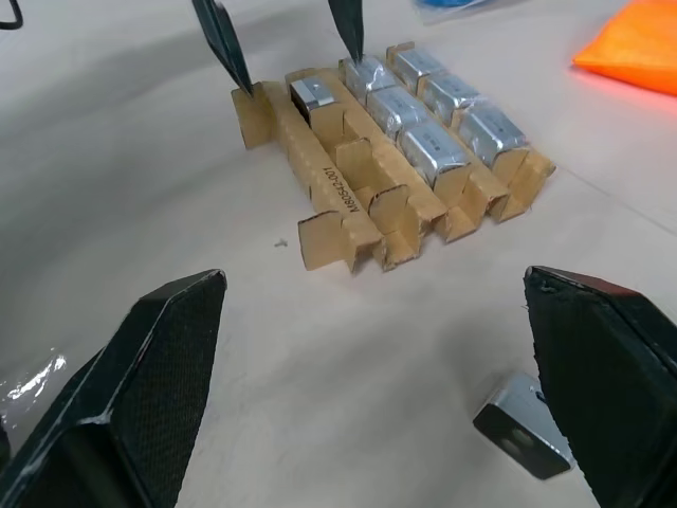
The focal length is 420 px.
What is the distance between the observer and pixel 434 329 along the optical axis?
0.779 ft

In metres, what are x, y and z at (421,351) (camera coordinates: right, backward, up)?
(0.048, -0.229, -0.054)

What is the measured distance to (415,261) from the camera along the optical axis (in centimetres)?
26.9

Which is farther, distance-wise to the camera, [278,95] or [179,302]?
[278,95]

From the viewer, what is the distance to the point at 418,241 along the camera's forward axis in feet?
0.83

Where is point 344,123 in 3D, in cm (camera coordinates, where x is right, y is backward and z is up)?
(0.8, -30.4, 9.5)

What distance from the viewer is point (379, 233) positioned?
23.7 cm

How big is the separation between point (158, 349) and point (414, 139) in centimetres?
23.6

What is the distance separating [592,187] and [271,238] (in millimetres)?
235

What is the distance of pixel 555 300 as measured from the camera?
0.08 meters

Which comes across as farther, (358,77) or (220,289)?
(358,77)

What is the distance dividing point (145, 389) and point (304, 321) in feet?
0.61

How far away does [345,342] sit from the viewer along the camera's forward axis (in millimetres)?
235

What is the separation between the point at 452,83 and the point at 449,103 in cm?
2.5

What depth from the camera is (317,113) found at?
0.30 m

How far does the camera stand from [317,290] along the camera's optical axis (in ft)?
0.85

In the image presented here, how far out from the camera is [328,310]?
24.8 cm

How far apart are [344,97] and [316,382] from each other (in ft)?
0.69

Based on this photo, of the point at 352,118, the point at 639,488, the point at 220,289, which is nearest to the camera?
the point at 639,488

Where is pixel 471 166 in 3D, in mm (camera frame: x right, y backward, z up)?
(86, -260, 54)

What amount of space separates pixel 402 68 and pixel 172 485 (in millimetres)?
333

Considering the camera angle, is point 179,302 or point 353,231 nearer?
point 179,302

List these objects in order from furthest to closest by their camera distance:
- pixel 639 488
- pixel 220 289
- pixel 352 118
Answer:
pixel 352 118 → pixel 220 289 → pixel 639 488
